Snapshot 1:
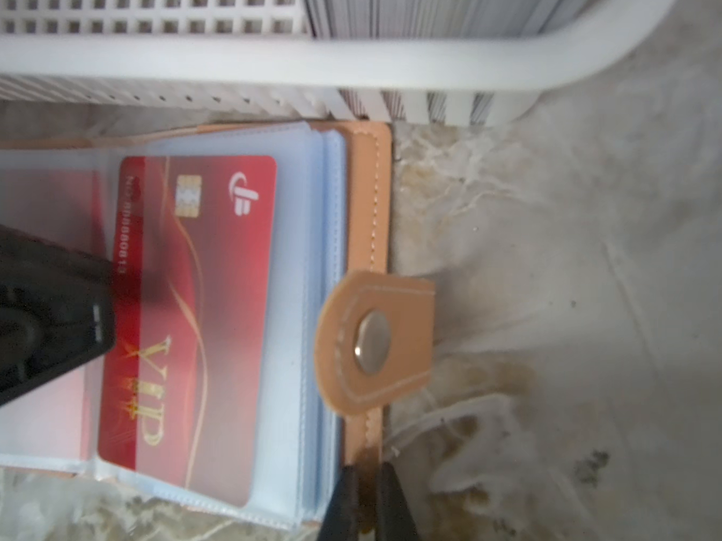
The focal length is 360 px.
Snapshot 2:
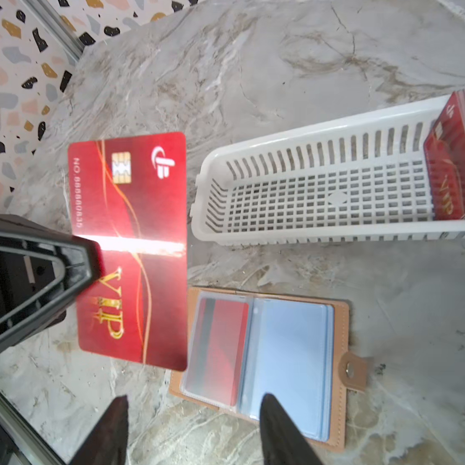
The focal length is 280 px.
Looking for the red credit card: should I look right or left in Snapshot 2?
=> Left
